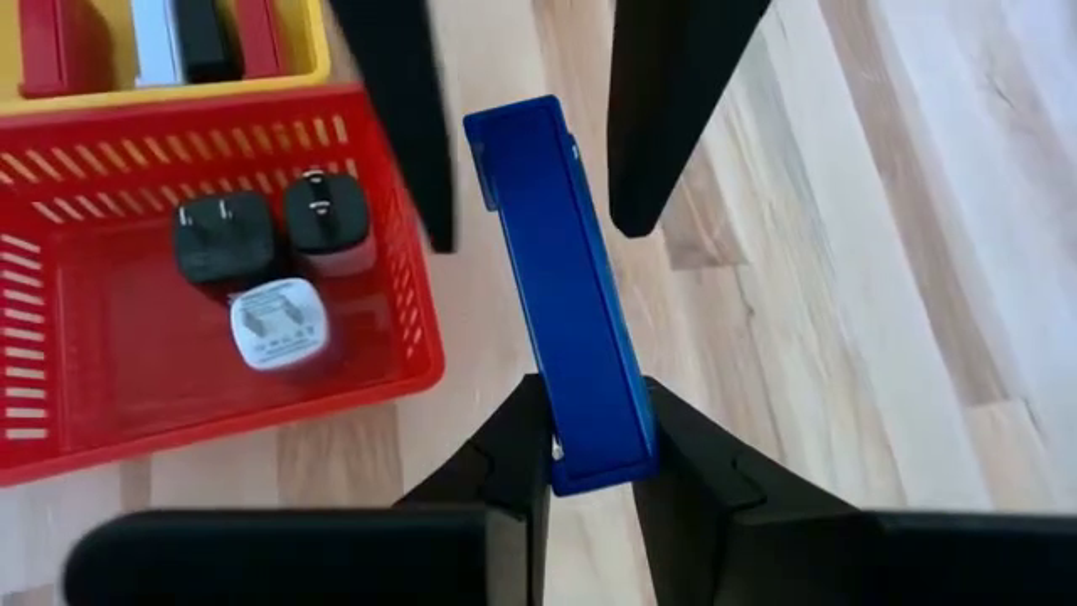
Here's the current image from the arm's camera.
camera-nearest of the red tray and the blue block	the blue block
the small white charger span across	1.2 inches
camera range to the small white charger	7.3 inches
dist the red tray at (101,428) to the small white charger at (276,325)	3.3 inches
